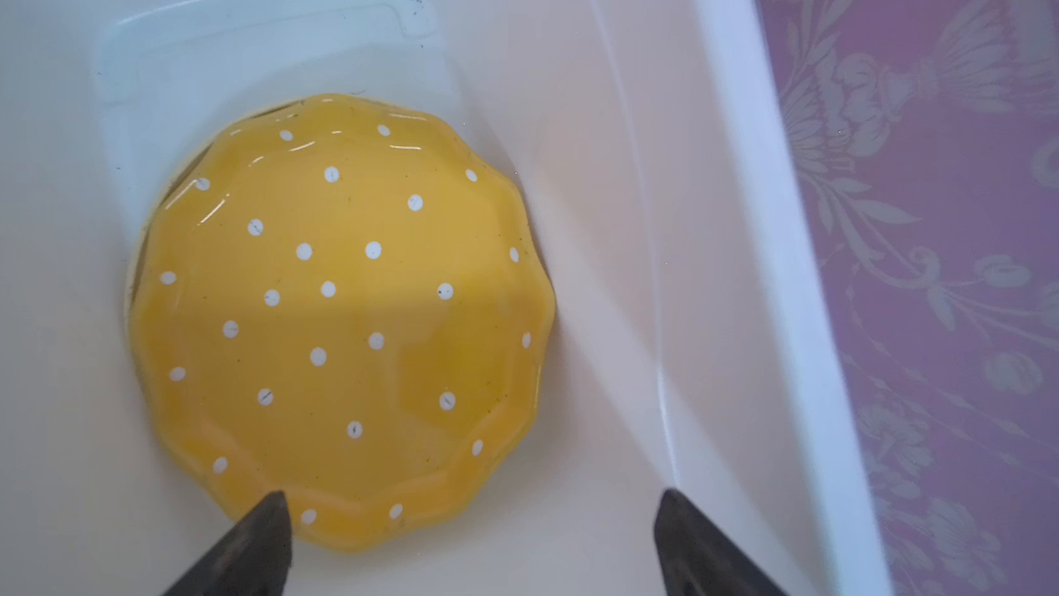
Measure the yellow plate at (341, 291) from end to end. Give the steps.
Real span ≈ 19.0 cm
Edge pixels: (144, 388), (536, 255)
Span in pixels = √((536 - 144)² + (388 - 255)²) = 414 px
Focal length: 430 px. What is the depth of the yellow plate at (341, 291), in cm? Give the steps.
Distance = focal length · real span / span in pixels = 430 · 19.0 / 414 = 19.7 cm
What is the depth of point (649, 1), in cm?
10.1
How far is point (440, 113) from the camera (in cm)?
25.8
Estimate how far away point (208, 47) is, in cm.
23.8
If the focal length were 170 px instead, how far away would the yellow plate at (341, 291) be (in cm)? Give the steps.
Distance = focal length · real span / span in pixels = 170 · 19.0 / 414 = 7.8 cm
